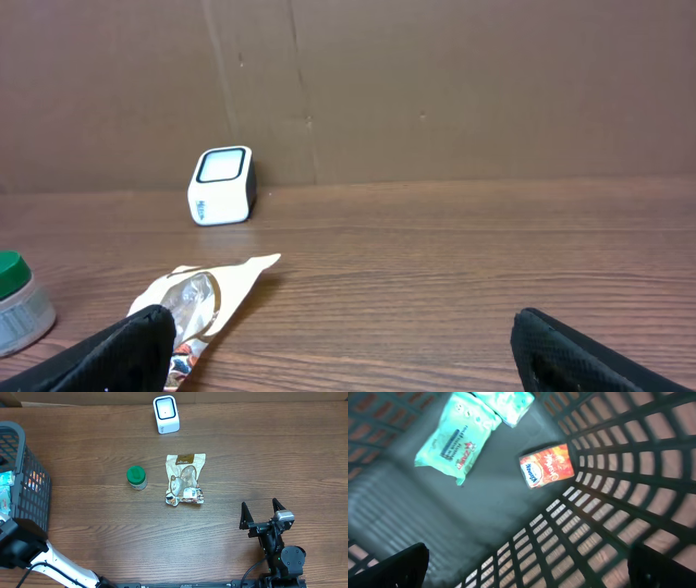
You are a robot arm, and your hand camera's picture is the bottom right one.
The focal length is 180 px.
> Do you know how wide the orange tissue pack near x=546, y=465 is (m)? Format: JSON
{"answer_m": 0.052}
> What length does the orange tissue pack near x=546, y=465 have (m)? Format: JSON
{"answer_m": 0.075}
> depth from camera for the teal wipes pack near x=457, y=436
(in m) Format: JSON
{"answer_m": 0.252}
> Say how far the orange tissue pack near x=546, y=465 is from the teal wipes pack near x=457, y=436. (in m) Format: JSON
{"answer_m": 0.137}
